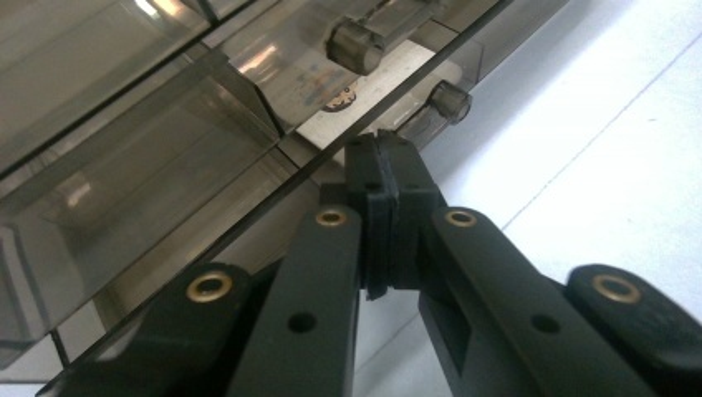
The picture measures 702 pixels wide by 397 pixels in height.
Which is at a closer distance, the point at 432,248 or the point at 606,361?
the point at 606,361

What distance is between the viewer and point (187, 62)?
63mm

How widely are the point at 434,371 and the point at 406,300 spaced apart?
0.065 ft

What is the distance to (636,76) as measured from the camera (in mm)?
123

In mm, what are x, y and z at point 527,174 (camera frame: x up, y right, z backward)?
(8, 57, -115)

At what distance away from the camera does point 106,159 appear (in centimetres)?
6.4

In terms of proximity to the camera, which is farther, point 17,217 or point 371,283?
point 371,283

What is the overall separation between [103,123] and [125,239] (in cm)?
2.9

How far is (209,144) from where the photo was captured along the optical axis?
0.251ft

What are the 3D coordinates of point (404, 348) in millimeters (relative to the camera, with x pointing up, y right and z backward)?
(-41, 15, -98)

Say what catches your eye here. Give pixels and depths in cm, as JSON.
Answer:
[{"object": "box", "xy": [125, 166], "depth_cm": 6.7}]

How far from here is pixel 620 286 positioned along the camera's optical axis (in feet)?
0.197

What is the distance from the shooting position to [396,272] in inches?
3.41

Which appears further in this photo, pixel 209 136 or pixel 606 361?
pixel 209 136

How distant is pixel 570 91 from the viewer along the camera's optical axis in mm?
125

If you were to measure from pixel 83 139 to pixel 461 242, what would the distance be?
0.069 meters

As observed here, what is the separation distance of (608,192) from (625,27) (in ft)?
0.235

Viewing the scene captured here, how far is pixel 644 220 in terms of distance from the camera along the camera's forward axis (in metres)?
0.103
